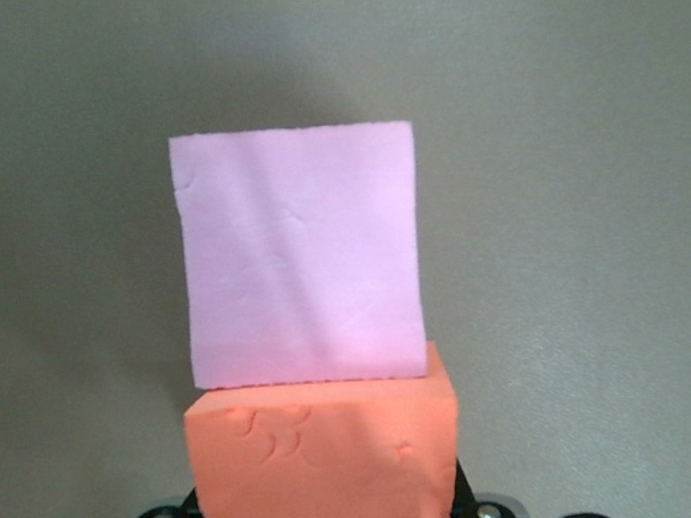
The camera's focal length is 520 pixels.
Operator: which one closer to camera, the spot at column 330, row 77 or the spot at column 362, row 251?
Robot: the spot at column 362, row 251
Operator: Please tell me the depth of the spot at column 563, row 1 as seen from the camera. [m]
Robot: around 0.175 meters
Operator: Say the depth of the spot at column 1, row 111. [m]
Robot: around 0.186 meters
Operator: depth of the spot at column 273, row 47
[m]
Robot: around 0.180 meters
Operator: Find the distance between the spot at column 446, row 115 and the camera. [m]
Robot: around 0.179 meters
